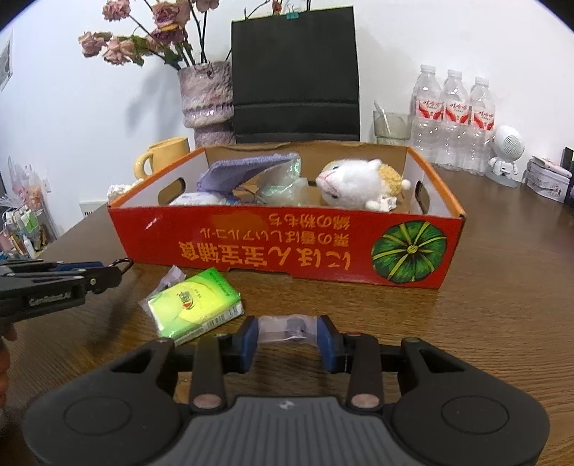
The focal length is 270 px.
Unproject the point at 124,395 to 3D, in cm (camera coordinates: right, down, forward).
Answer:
(-4.0, 3.8, 4.7)

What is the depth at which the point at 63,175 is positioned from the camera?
0.981 metres

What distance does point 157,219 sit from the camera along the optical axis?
225mm

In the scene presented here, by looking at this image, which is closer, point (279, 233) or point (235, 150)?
point (279, 233)

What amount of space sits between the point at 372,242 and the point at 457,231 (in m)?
0.067

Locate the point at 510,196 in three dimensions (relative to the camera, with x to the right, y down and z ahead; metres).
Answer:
(0.440, -0.086, 0.391)

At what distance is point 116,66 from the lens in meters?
0.639

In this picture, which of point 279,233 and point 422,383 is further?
point 279,233

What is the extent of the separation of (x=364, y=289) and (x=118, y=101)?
0.953 m

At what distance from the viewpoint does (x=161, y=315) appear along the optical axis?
0.574 ft

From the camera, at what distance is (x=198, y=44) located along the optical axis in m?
0.523

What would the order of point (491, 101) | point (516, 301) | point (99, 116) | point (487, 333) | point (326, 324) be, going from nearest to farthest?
point (326, 324)
point (487, 333)
point (516, 301)
point (491, 101)
point (99, 116)

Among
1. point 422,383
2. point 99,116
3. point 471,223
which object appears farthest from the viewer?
point 99,116

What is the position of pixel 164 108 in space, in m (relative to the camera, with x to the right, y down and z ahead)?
(-0.363, -0.380, 0.686)

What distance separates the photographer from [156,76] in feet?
2.088

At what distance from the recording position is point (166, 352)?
0.074m

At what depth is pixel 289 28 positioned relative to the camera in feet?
1.345

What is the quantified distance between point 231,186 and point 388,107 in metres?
0.432

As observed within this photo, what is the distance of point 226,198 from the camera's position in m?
0.291

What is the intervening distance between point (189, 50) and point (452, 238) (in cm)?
58.4

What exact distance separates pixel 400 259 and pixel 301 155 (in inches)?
9.96

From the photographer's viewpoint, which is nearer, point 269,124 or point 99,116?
point 269,124

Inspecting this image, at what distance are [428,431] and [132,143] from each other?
994 millimetres
